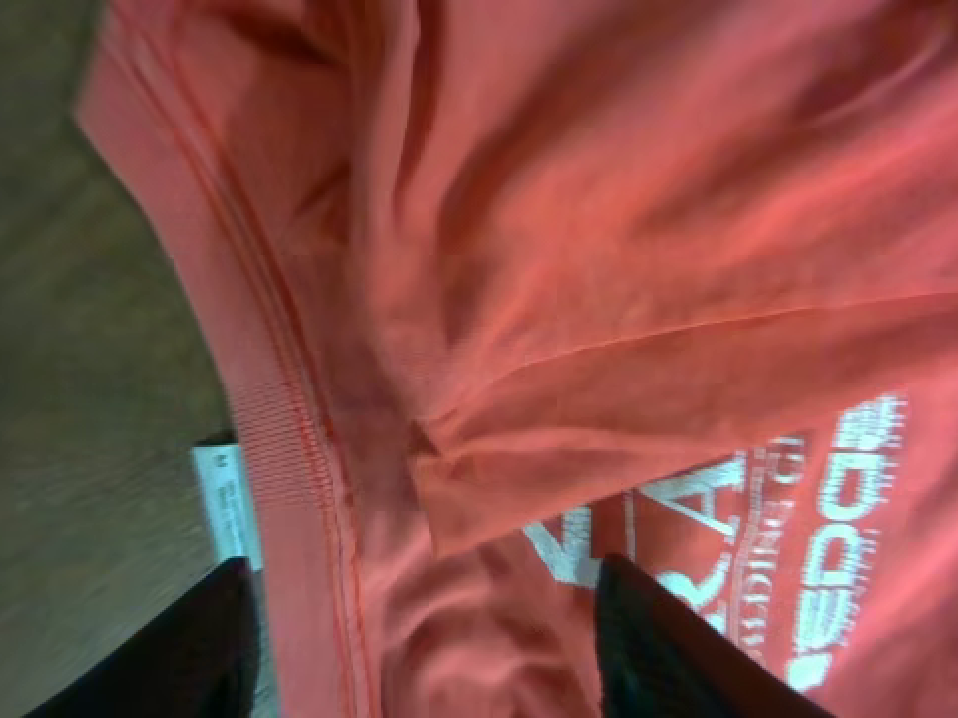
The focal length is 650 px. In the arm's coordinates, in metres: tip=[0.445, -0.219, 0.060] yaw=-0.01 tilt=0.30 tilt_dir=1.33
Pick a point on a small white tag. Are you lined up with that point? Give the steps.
Small white tag: at (218, 459)
Spot straight below the gripper: (410, 475)
Error right in the image ≈ -0.046 m
Error up in the image ≈ -0.001 m
Image right, in the arm's axes = (cos(yaw), sin(yaw)) = (cos(-0.01), sin(-0.01)) = (1.000, -0.010)
Image up, in the arm's axes = (-sin(yaw), cos(yaw)) = (0.010, 1.000)
Move = error right × image right + error up × image up = -0.046 × (1.000, -0.010) + (-0.001) × (0.010, 1.000) = (-0.046, -0.001) m
New position = tip + move = (0.445, -0.219) + (-0.046, -0.001) = (0.399, -0.220) m
Distance to move = √((-0.046)² + (-0.001)²) = 0.046 m
Lined up (within 0.02 m)? 0.046 ≥ 0.02, so no
